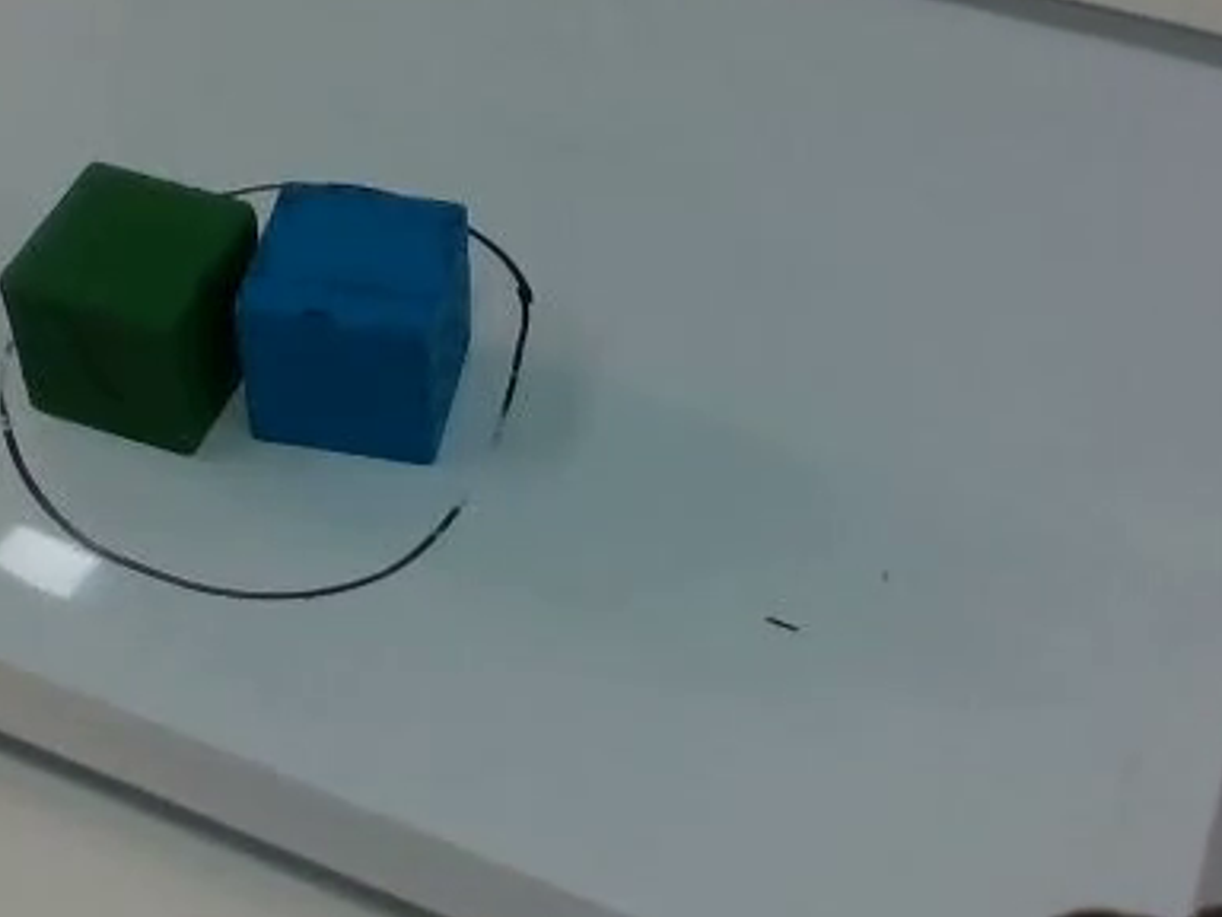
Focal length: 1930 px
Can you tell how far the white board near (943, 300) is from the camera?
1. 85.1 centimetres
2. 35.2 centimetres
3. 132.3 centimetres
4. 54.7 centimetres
4. 54.7 centimetres
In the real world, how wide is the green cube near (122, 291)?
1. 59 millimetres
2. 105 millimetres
1. 59 millimetres
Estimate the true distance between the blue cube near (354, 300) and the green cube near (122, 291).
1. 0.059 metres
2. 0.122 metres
1. 0.059 metres
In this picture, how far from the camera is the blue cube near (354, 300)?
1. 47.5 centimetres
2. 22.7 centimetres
1. 47.5 centimetres
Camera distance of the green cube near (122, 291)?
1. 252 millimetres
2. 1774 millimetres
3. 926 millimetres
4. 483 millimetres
4. 483 millimetres
